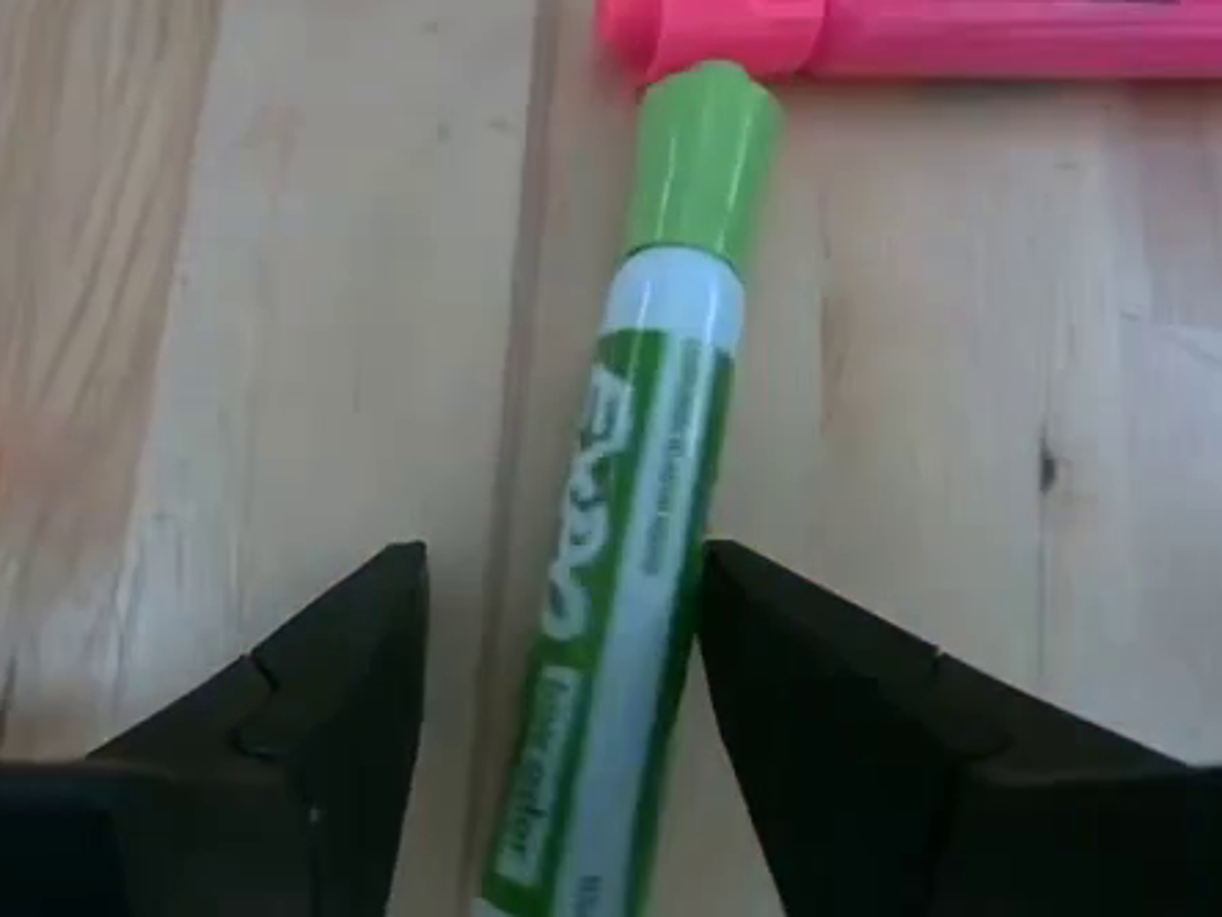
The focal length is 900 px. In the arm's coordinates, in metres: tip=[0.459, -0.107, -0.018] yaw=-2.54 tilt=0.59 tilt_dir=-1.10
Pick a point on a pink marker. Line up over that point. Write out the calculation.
Pink marker: pixel (846, 12)
Spot straight below the gripper: (569, 588)
Error right in the image ≈ 0.028 m
Error up in the image ≈ 0.062 m
Image right, in the arm's axes = (cos(yaw), sin(yaw)) = (cos(-2.54), sin(-2.54)) = (-0.824, -0.566)
Image up, in the arm's axes = (-sin(yaw), cos(yaw)) = (0.566, -0.824)
Move = error right * image right + error up * image up = 0.028 * (-0.824, -0.566) + 0.062 * (0.566, -0.824) = (0.012, -0.067) m
New position = tip + move = (0.459, -0.107) + (0.012, -0.067) = (0.471, -0.174) m
Length of the move = sqrt(0.012^2 + (-0.067)^2) = 0.068 m
Lined up before the move (within 0.02 m)? 0.068 >= 0.02, so no
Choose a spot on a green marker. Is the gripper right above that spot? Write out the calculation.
Green marker: pixel (571, 860)
Spot straight below the gripper: (569, 588)
Error right in the image ≈ -0.005 m
Error up in the image ≈ -0.026 m
Image right, in the arm's axes = (cos(yaw), sin(yaw)) = (cos(-2.54), sin(-2.54)) = (-0.824, -0.566)
Image up, in the arm's axes = (-sin(yaw), cos(yaw)) = (0.566, -0.824)
Move = error right * image right + error up * image up = -0.005 * (-0.824, -0.566) + (-0.026) * (0.566, -0.824) = (-0.011, 0.024) m
New position = tip + move = (0.459, -0.107) + (-0.011, 0.024) = (0.448, -0.083) m
Length of the move = sqrt((-0.011)^2 + 0.024^2) = 0.026 m
Lined up (within 0.02 m)? 0.026 >= 0.02, so no
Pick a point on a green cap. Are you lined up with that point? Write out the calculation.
Green cap: pixel (711, 111)
Spot straight below the gripper: (569, 588)
Error right in the image ≈ 0.011 m
Error up in the image ≈ 0.048 m
Image right, in the arm's axes = (cos(yaw), sin(yaw)) = (cos(-2.54), sin(-2.54)) = (-0.824, -0.566)
Image up, in the arm's axes = (-sin(yaw), cos(yaw)) = (0.566, -0.824)
Move = error right * image right + error up * image up = 0.011 * (-0.824, -0.566) + 0.048 * (0.566, -0.824) = (0.018, -0.046) m
New position = tip + move = (0.459, -0.107) + (0.018, -0.046) = (0.477, -0.153) m
Length of the move = sqrt(0.018^2 + (-0.046)^2) = 0.049 m
Lined up (within 0.02 m)? 0.049 >= 0.02, so no
